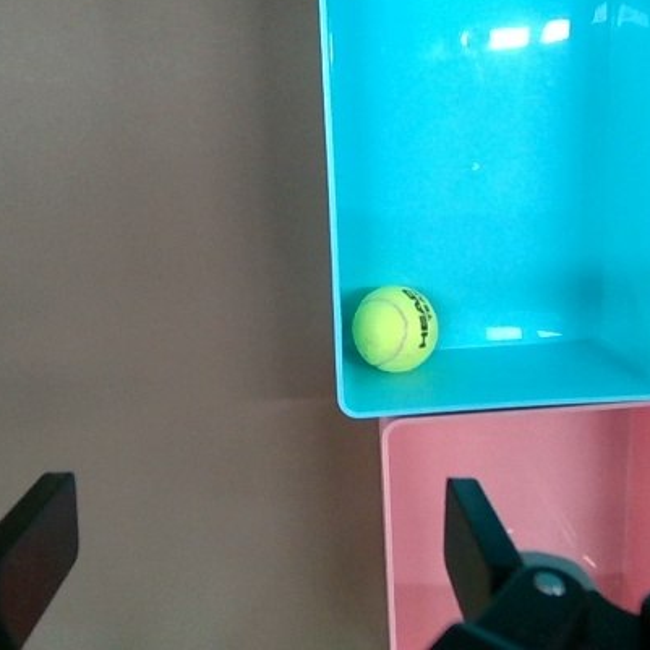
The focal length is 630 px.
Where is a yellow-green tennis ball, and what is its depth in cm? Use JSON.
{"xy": [394, 318], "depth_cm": 46.4}
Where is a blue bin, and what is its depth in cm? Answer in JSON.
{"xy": [514, 51], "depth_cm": 48.3}
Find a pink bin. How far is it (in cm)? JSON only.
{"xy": [603, 487], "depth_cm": 55.5}
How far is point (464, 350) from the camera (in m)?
0.53
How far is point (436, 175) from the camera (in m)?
0.50
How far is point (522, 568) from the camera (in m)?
0.11
